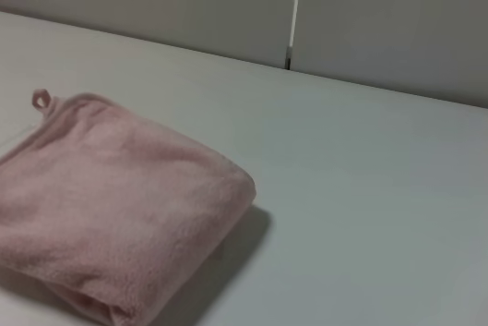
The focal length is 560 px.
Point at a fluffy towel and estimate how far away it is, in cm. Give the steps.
Location: (113, 203)
Endpoints: (9, 154), (202, 261)
Apparent size = sqrt((202 - 9)^2 + (261 - 154)^2) = 221 px
Real size ≈ 17.3 cm
Distance from the camera = focal length * real size / apparent size = 560 * 17.3 / 221 = 43.8 cm
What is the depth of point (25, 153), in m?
0.448
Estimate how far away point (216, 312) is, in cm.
43.5
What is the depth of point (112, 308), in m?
0.391
